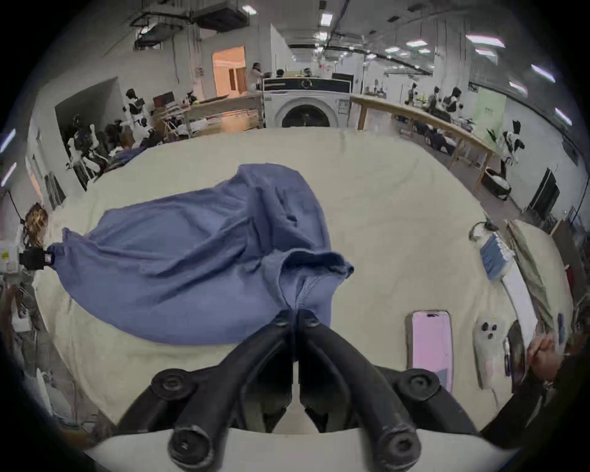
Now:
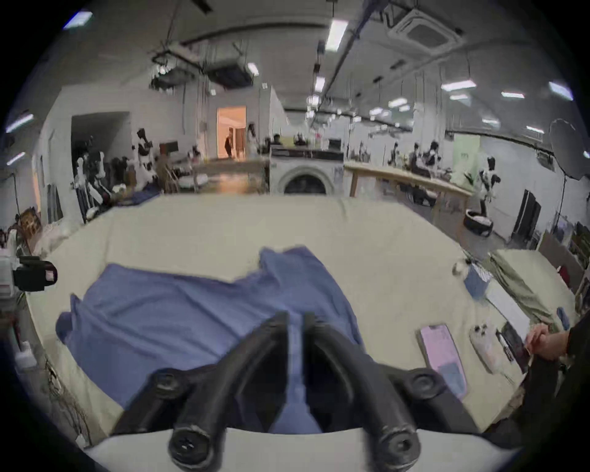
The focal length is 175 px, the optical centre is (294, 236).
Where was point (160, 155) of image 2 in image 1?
[155, 109]
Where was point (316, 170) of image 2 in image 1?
[318, 101]
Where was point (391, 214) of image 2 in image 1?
[402, 152]
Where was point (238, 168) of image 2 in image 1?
[232, 106]
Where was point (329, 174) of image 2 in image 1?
[333, 105]
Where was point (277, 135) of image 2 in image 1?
[280, 71]
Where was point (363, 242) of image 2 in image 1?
[361, 179]
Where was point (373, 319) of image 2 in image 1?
[352, 289]
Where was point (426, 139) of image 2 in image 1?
[448, 84]
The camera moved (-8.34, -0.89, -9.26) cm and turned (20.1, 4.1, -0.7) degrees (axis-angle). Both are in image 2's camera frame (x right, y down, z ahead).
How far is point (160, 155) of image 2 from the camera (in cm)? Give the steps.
Same point in image 1: (155, 109)
Lens distortion: too large to triangulate
Depth by eye ≈ 373.8 cm
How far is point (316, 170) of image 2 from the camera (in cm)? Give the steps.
Same point in image 1: (318, 101)
Lens distortion: too large to triangulate
Depth by eye ≈ 129.9 cm
